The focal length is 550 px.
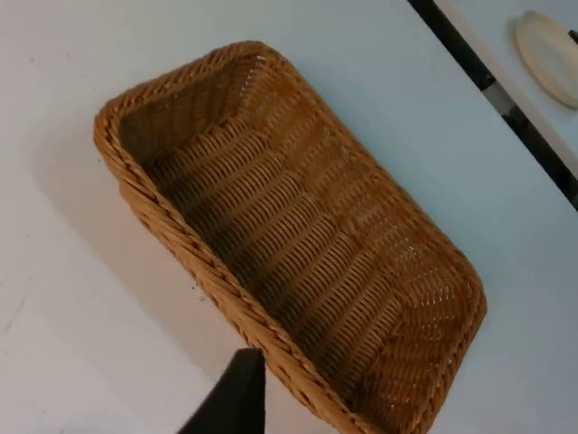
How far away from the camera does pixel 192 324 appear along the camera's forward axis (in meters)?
0.393

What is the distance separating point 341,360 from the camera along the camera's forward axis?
17.25 inches

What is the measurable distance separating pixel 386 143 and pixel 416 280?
184 mm

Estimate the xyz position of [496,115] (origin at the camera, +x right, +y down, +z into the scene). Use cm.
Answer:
(28.0, -15.3, 76.6)

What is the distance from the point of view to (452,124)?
698mm

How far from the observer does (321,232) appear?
49.1 cm

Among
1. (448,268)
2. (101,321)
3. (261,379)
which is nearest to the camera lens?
(261,379)

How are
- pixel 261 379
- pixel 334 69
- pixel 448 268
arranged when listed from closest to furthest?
pixel 261 379 < pixel 448 268 < pixel 334 69

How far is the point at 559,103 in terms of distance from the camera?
0.788m

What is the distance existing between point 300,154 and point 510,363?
0.949 ft

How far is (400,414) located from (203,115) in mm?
277

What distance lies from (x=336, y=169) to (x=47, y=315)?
0.843ft

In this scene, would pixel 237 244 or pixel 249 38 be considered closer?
pixel 237 244

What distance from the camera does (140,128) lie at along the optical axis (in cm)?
39.9

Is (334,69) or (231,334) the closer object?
(231,334)

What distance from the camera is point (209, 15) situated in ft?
1.855

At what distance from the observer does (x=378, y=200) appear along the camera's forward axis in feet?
1.567

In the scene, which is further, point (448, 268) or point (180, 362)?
point (448, 268)

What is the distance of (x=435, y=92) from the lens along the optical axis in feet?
2.345

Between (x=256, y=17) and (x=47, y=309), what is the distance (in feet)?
1.292

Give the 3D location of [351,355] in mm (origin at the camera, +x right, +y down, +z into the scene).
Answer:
(48, 103, 445)

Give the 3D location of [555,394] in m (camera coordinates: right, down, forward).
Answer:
(0.261, 0.166, 0.555)

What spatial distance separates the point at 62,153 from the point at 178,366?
0.579 ft
